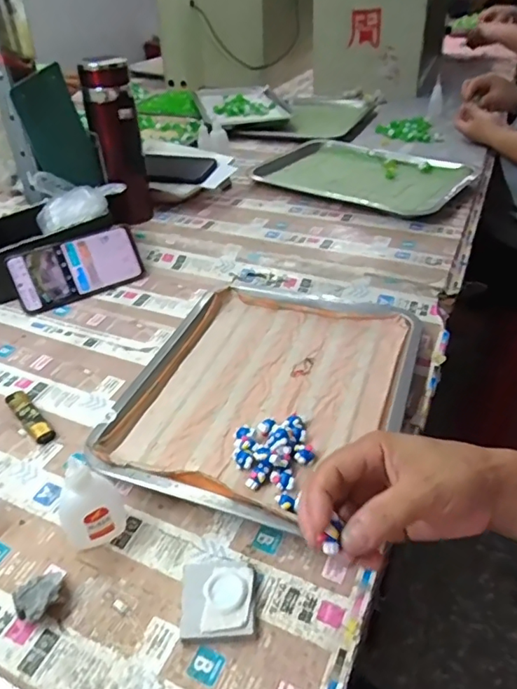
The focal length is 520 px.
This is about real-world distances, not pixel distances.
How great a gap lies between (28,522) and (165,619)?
0.146m

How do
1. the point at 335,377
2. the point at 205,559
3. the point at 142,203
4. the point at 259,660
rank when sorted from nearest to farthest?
the point at 259,660 < the point at 205,559 < the point at 335,377 < the point at 142,203

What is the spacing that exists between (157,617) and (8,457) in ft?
0.703

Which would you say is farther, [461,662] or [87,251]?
[461,662]

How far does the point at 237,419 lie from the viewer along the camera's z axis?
506 mm

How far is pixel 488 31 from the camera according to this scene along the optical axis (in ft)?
3.877

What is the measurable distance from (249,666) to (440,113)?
3.462 feet

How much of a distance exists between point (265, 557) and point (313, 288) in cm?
36.3

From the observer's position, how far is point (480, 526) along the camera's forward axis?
1.124 ft

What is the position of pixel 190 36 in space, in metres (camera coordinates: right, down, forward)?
(-0.174, -0.785, 1.309)

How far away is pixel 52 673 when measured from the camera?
0.344 m

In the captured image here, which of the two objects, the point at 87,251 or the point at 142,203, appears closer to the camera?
the point at 87,251

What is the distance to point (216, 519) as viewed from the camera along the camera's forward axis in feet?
1.411

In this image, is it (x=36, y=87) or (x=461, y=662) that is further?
(x=461, y=662)

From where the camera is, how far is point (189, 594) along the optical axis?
0.373 metres

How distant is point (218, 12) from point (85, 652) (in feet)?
4.439

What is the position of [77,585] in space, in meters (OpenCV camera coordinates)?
(-0.133, 0.176, 0.391)

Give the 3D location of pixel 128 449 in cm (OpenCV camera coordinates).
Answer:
(-11.9, 9.6, 48.6)

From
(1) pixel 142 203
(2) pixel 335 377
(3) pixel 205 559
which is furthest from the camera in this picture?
(1) pixel 142 203

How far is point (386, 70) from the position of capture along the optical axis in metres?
1.175

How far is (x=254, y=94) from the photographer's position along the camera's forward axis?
120.7 centimetres

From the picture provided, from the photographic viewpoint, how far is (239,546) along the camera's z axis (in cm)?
41.0

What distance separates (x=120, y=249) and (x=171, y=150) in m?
0.260
